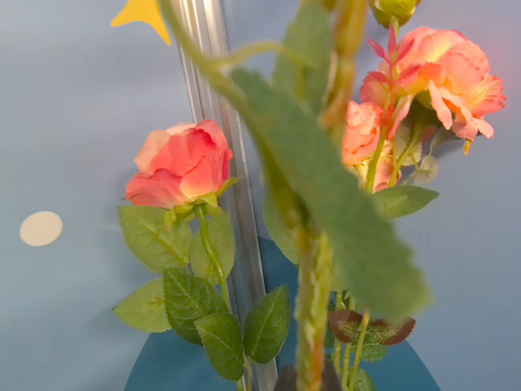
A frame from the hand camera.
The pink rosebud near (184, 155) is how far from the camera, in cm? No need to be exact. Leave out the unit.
25
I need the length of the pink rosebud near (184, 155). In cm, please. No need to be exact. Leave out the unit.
7
